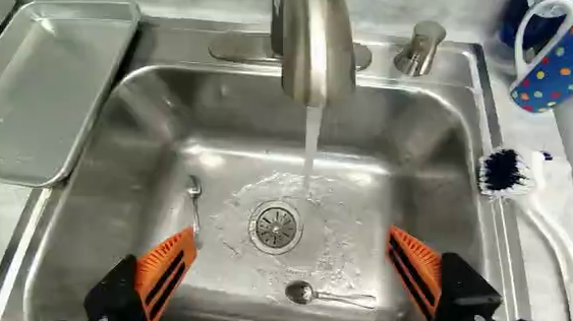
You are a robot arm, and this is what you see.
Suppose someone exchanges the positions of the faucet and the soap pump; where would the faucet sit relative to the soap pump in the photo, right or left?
right

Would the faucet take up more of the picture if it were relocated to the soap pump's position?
no

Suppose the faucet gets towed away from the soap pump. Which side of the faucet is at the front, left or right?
left

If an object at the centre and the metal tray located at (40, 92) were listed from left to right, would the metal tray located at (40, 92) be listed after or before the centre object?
before

